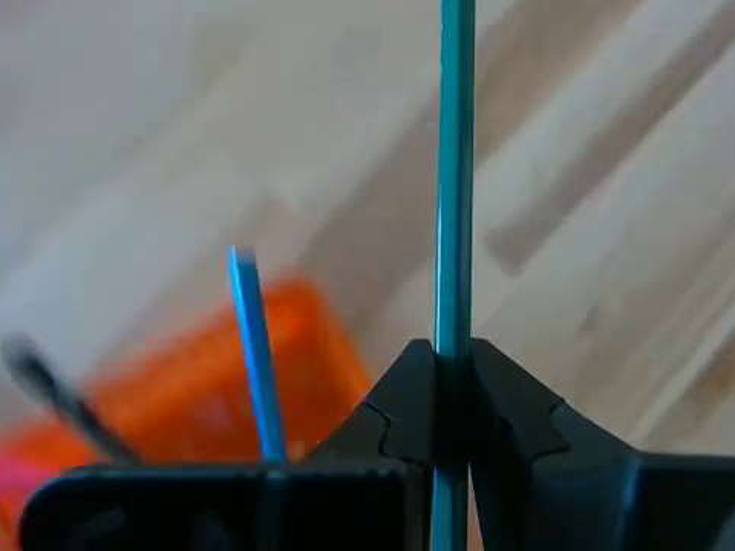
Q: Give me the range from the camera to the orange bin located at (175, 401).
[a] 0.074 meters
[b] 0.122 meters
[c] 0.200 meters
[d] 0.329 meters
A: [c]
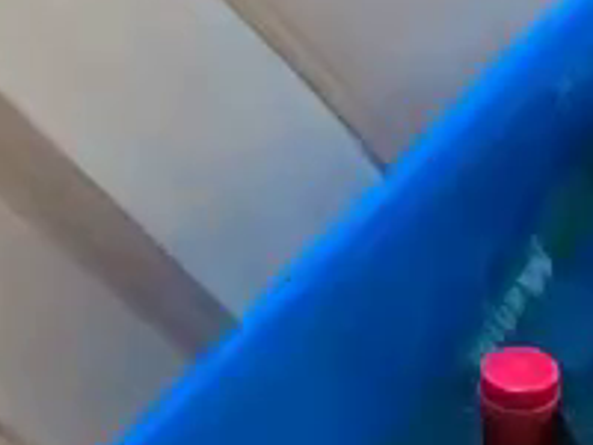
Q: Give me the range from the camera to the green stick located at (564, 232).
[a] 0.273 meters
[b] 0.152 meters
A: [b]
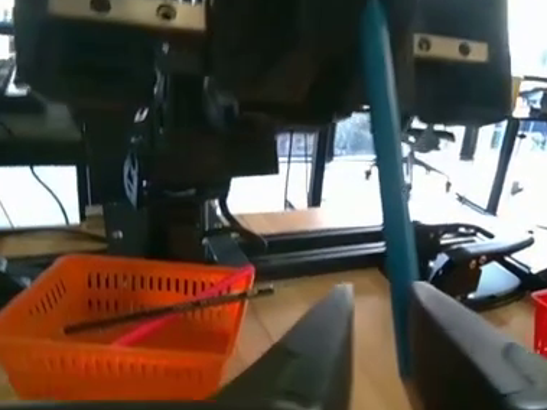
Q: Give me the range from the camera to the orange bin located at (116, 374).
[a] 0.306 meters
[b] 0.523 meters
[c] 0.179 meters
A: [a]
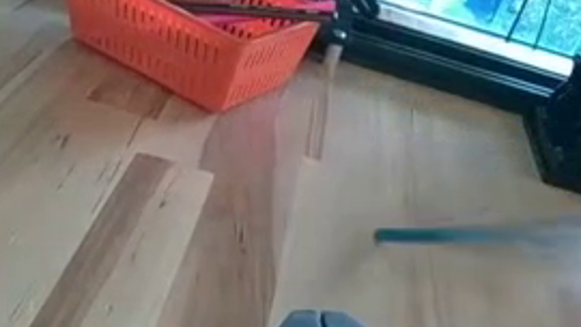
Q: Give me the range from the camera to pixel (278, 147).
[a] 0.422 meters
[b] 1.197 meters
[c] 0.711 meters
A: [a]
